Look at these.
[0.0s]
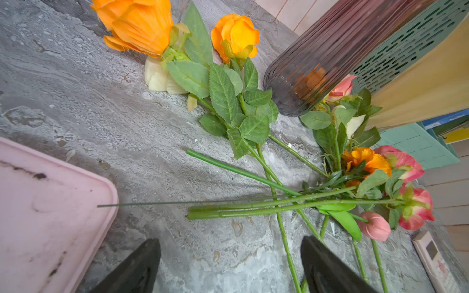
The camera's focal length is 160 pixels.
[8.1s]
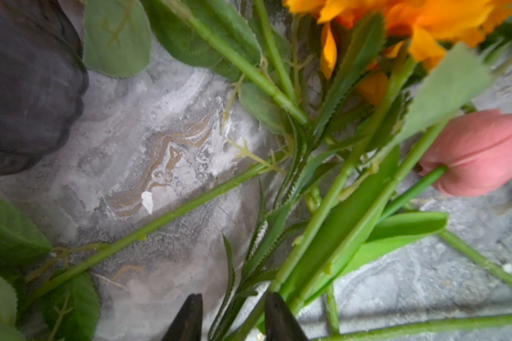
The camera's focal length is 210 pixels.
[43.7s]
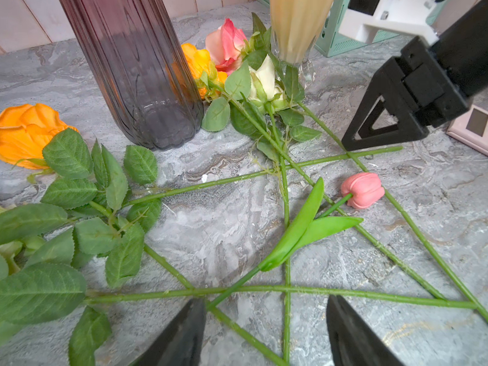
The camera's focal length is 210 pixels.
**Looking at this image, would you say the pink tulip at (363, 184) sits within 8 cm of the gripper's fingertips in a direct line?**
nope

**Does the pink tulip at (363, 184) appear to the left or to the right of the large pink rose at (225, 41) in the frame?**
right

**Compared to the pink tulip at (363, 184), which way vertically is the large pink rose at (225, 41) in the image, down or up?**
up

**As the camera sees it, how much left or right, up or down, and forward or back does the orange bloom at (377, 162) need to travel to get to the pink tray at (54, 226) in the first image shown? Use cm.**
left by 32.8; down by 2.2; back by 16.3

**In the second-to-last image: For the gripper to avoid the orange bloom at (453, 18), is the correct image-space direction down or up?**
down

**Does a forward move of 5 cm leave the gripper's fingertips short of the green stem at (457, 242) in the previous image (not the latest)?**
nope

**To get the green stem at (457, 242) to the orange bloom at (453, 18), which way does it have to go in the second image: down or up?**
up

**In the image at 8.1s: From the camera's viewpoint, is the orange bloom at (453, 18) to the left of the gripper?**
nope

